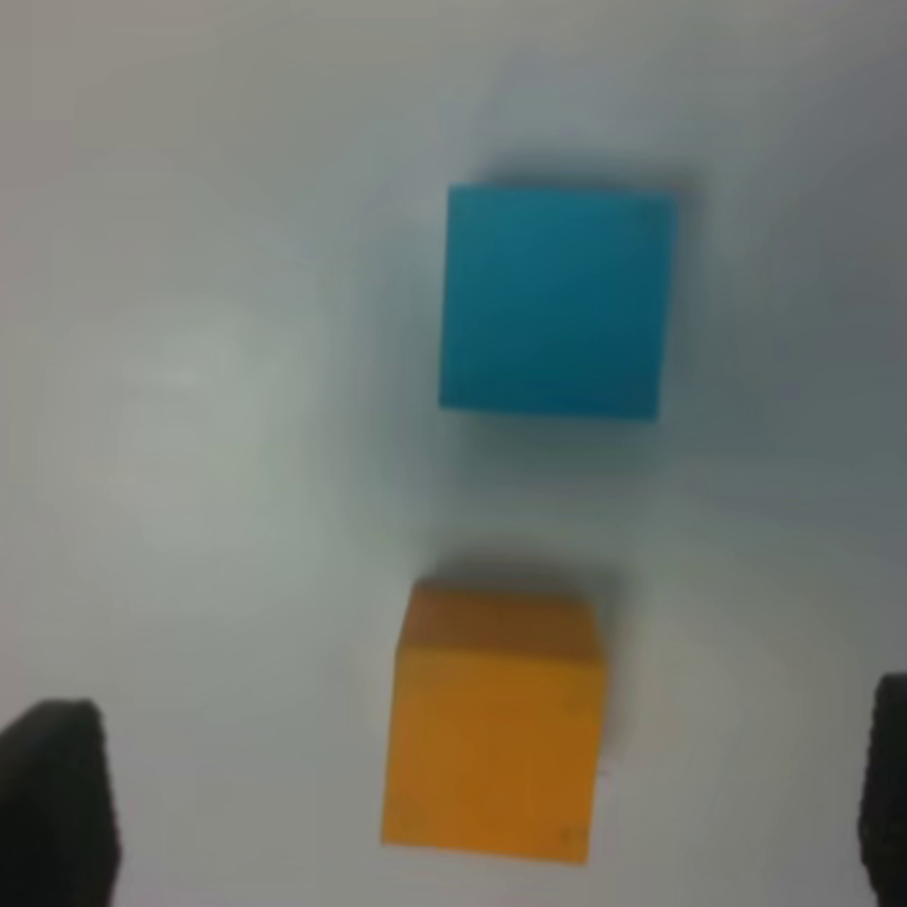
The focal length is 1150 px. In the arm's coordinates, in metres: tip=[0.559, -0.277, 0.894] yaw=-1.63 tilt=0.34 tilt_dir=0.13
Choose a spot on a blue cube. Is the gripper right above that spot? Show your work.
Blue cube: pixel (554, 297)
Where the gripper would land: (469, 566)
Offset right in the image ≈ 0.014 m
Offset up in the image ≈ 0.052 m
Image right, in the arm's axes = (cos(yaw), sin(yaw)) = (cos(-1.63), sin(-1.63)) = (-0.059, -0.998)
Image up, in the arm's axes = (-sin(yaw), cos(yaw)) = (0.998, -0.059)
Move = offset right · image right + offset up · image up = 0.014 · (-0.059, -0.998) + 0.052 · (0.998, -0.059) = (0.051, -0.017) m
Target = tip + move = (0.559, -0.277) + (0.051, -0.017) = (0.610, -0.294) m
Length of the move = √(0.051² + (-0.017)²) = 0.054 m
Lined up (within 0.02 m)? 0.054 ≥ 0.02, so no
